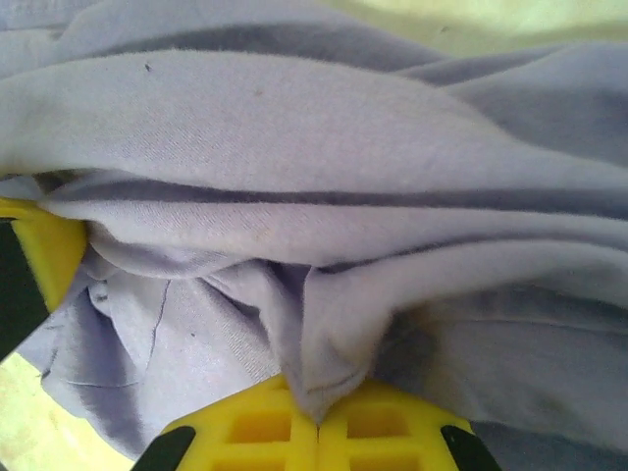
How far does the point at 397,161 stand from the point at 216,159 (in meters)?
0.041

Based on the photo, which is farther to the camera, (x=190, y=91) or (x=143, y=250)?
(x=143, y=250)

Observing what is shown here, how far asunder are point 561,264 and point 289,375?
0.059m

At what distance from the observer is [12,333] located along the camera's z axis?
0.399 feet

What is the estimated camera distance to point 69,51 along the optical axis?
0.161 meters

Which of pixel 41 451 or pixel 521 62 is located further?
pixel 41 451

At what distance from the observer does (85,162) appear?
10.8 centimetres

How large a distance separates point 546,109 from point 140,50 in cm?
14.3

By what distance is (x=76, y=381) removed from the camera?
0.167m

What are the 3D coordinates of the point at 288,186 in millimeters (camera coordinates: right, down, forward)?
(-6, -12, 87)

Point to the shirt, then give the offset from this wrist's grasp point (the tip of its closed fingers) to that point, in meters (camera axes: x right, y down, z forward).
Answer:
(334,324), offset (0.003, -0.018, -0.016)

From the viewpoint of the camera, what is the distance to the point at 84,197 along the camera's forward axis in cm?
11.8

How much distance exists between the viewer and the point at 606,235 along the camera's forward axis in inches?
2.90

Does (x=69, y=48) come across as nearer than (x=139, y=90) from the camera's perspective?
No

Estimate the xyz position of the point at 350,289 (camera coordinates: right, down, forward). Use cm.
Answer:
(0.8, 1.0, 8.1)

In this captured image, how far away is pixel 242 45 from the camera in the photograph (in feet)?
0.442

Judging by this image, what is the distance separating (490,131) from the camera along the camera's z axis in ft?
0.268

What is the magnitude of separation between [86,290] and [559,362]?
0.577ft
